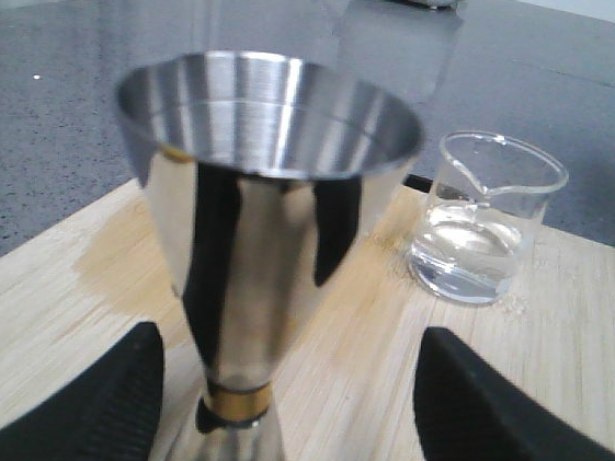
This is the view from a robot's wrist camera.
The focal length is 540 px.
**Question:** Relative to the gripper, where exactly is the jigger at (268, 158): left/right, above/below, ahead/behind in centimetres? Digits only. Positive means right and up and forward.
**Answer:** (-0.4, 4.7, -0.6)

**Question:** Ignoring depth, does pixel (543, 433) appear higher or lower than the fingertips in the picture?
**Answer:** lower

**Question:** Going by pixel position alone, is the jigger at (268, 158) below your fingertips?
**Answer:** no

